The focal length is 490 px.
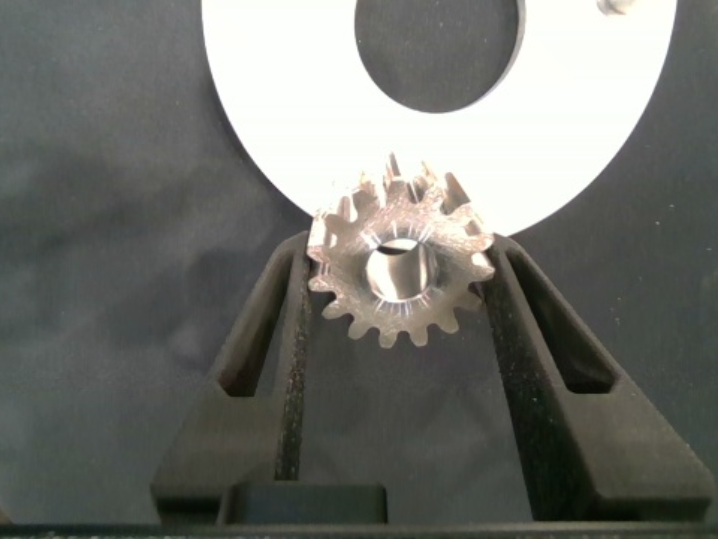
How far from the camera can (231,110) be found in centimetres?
14.6

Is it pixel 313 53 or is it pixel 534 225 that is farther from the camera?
pixel 534 225

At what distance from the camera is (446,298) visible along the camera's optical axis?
10.9 cm

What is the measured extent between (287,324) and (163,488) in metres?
0.034

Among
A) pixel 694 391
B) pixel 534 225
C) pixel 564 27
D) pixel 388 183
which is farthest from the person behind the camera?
pixel 694 391

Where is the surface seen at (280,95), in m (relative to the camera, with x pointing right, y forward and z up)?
(-0.024, 0.146, 0.053)

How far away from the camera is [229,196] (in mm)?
162

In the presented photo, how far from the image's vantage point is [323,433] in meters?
0.192

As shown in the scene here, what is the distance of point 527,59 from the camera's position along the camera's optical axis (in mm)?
145

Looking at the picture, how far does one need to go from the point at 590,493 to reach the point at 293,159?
120mm

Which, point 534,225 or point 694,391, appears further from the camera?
point 694,391

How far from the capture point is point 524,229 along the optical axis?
0.168 meters

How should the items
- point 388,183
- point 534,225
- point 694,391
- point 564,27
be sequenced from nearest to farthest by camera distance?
point 388,183, point 564,27, point 534,225, point 694,391

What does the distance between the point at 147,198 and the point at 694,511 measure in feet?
0.527

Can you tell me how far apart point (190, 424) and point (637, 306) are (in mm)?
167

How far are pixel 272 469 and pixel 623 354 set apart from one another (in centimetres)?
16.3

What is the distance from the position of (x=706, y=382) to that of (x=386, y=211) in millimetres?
166

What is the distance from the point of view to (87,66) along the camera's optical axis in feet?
0.487

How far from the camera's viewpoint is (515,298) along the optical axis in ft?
0.311

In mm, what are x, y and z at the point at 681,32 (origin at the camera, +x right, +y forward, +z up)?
(99, 150, 73)

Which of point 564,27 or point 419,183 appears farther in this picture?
point 564,27

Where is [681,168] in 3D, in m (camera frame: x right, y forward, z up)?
(0.108, 0.163, 0.034)

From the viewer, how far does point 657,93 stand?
15.6cm
